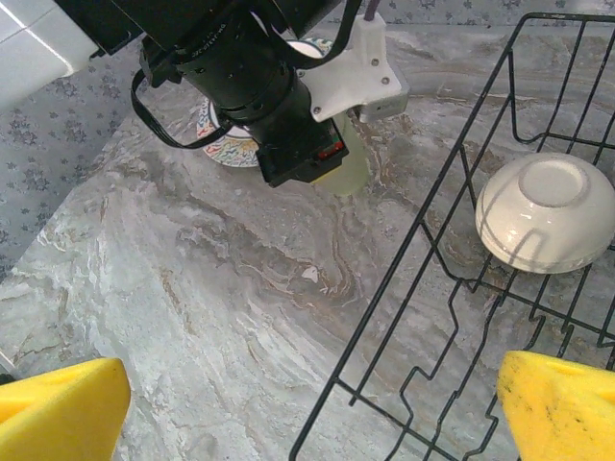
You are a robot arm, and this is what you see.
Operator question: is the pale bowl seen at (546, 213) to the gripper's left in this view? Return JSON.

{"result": false}

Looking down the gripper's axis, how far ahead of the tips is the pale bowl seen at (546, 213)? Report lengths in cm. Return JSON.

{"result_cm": 20.6}

